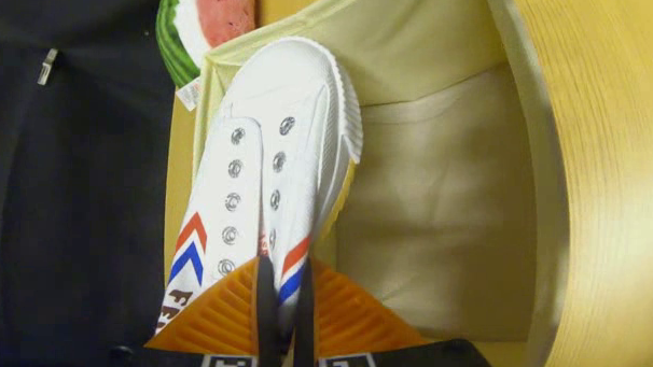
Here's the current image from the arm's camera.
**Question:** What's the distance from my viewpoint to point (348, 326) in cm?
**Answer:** 10.2

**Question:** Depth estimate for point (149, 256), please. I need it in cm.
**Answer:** 89.9

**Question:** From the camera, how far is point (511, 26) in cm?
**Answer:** 11.6

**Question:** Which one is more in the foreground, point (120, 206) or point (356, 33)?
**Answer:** point (356, 33)

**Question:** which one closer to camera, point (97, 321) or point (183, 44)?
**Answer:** point (183, 44)

